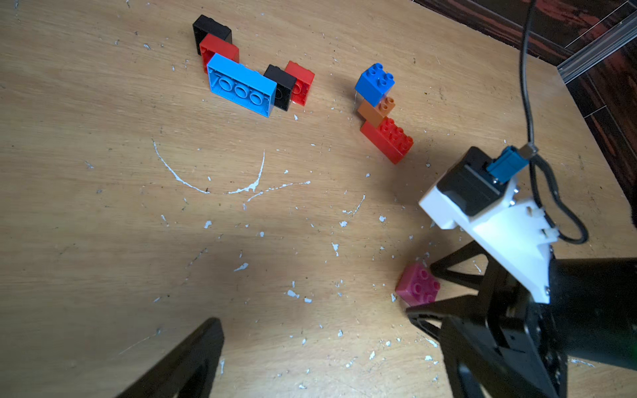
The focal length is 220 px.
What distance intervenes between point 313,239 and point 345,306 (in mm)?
66

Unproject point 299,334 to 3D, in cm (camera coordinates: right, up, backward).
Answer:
(-2.2, -10.6, -19.0)

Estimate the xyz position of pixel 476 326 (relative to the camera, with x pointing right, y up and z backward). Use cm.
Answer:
(9.5, -7.4, -14.1)

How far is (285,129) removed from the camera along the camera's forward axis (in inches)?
10.06

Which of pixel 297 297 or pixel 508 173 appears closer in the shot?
pixel 508 173

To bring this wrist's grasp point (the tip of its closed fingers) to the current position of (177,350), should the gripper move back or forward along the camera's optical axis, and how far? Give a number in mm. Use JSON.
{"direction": "back", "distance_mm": 22}

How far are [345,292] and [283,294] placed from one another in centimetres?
6.0

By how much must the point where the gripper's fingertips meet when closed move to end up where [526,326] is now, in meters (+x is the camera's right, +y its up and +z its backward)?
(0.114, -0.016, -0.031)

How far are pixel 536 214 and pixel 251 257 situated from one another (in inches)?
8.25

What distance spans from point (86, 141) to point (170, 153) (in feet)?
0.197

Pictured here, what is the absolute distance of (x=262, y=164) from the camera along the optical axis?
23.1cm

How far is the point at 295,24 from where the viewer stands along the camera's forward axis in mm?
323

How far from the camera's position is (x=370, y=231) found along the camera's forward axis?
0.809 feet

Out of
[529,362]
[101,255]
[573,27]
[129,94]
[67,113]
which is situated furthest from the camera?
[573,27]

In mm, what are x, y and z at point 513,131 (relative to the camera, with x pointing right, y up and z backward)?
(360, 126, -427)

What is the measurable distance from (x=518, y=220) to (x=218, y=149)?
247 millimetres

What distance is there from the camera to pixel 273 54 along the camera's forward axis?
0.289 m

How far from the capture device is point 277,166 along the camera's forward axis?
236mm

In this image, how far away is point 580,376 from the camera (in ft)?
0.901

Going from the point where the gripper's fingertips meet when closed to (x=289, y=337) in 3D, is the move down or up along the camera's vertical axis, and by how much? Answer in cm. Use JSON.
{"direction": "down", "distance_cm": 5.6}

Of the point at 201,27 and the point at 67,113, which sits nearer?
the point at 67,113

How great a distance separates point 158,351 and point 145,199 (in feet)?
0.356

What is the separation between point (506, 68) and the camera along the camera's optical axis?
0.520 metres

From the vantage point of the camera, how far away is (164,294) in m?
0.168

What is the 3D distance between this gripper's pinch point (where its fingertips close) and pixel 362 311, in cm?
13.3

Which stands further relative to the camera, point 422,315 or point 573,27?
point 573,27

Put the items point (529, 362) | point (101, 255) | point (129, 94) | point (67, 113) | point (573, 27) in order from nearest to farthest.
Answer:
point (529, 362)
point (101, 255)
point (67, 113)
point (129, 94)
point (573, 27)
